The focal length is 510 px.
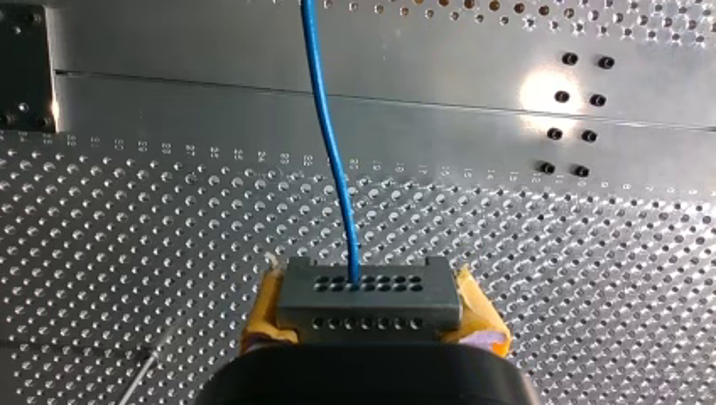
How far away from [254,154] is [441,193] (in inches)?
6.55

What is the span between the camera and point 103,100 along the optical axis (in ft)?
1.379

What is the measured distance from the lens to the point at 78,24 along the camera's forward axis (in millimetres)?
402

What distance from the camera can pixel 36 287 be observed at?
1.543 ft

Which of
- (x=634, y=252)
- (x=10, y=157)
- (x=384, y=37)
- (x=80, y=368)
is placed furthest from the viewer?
(x=80, y=368)

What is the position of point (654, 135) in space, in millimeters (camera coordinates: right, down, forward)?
(250, -69, 434)

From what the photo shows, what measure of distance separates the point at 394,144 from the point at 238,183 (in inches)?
5.48

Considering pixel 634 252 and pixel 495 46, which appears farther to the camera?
pixel 634 252

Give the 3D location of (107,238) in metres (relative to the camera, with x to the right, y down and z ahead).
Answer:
(-0.226, 0.020, 0.457)

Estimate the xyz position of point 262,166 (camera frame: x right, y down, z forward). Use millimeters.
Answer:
(-84, -44, 438)

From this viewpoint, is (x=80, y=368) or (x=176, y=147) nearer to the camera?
(x=176, y=147)

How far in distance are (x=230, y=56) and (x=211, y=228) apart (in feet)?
0.490

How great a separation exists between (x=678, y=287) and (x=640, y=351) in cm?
7.3

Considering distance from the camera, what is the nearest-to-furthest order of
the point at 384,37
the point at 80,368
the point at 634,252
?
the point at 384,37
the point at 634,252
the point at 80,368

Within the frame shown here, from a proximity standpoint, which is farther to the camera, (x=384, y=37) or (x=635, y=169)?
(x=635, y=169)

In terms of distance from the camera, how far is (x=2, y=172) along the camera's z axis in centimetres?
43.7

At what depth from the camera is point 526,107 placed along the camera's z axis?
42.6 centimetres

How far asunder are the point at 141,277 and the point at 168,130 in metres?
0.140

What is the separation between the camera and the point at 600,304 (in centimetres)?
48.3

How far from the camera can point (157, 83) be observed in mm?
417

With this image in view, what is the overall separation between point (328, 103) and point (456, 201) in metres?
0.141

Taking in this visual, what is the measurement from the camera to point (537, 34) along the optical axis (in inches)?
16.08

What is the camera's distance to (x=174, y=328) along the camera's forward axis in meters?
0.485
